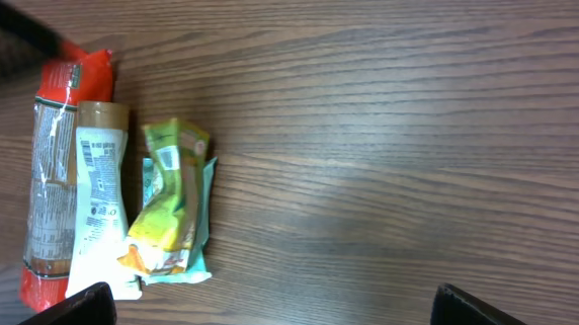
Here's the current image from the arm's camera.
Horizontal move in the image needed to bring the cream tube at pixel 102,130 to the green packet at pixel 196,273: right.
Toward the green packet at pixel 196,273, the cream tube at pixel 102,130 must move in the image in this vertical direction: down.
